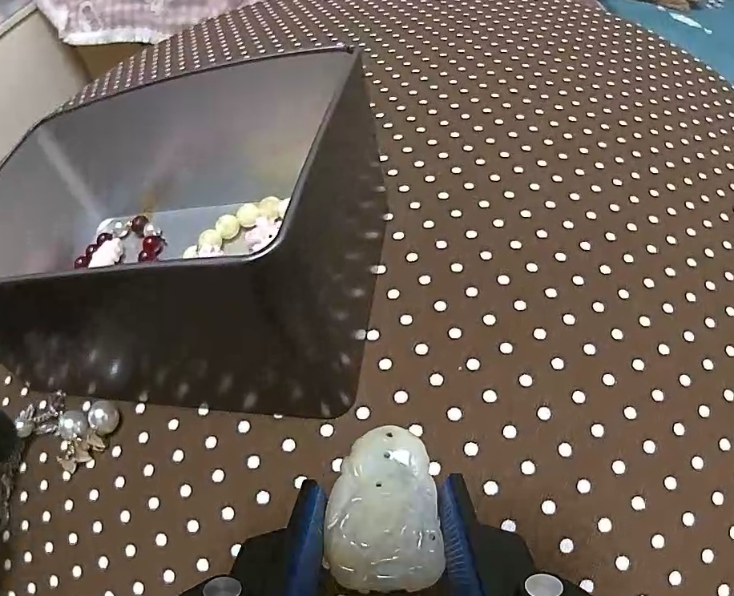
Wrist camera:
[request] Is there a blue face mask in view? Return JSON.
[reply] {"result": false}
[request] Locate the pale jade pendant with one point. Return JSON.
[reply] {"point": [384, 527]}
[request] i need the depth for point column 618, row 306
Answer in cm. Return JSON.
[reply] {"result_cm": 14.8}
